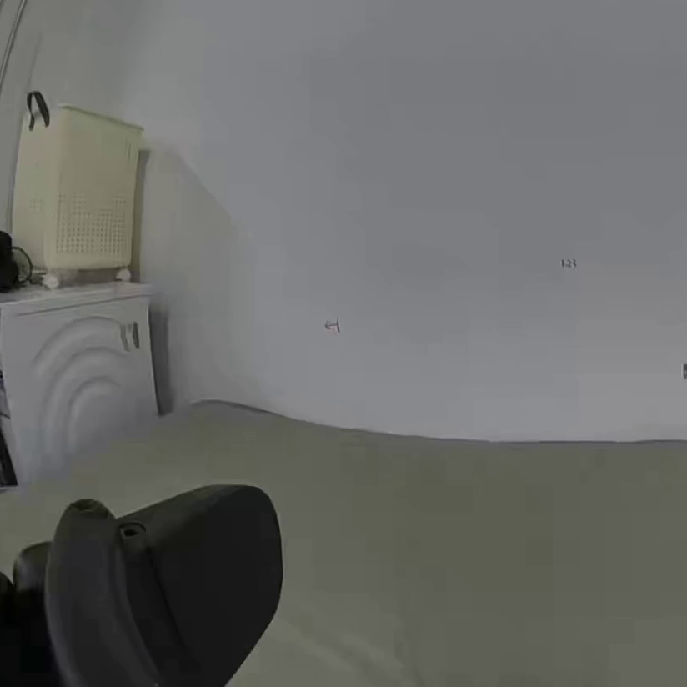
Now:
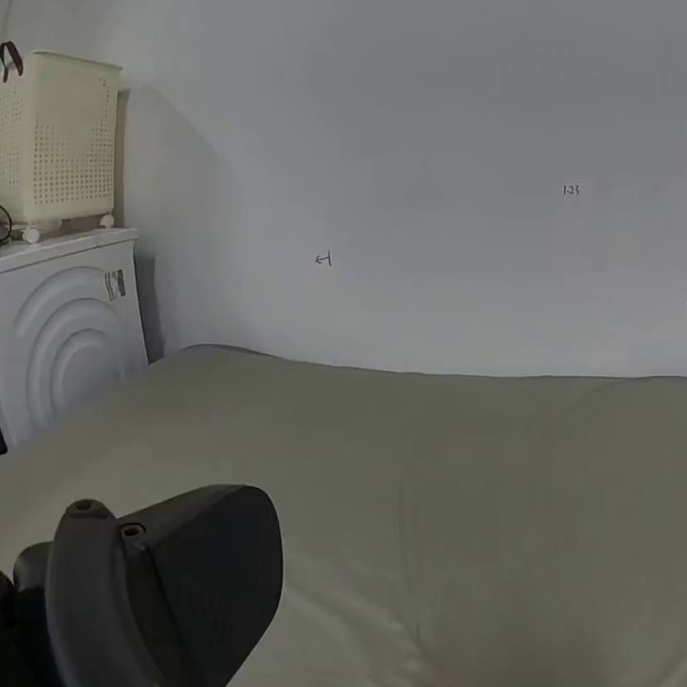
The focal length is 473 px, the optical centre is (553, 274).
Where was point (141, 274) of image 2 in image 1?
[155, 330]
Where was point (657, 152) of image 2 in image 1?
[650, 225]
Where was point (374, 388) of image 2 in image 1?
[379, 449]
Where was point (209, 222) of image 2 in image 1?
[223, 283]
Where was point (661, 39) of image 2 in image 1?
[652, 117]
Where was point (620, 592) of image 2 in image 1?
[610, 637]
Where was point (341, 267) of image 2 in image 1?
[349, 332]
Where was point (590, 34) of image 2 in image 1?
[586, 114]
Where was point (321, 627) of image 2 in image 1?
[324, 661]
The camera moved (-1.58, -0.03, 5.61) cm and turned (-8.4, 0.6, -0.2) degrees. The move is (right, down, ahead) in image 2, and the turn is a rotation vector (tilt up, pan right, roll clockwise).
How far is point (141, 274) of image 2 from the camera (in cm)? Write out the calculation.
Match in image 1: (155, 330)
Lens distortion: too large to triangulate
Depth ≈ 112.2 cm
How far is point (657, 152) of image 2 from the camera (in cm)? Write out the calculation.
Match in image 1: (650, 225)
Lens distortion: small
Without the rotation = (650, 225) rotated by (8.4, -0.6, 0.2) degrees = (648, 154)
Disparity in x = 648 - 657 = -9 px, too small to triangulate
Depth ≈ 114.8 cm
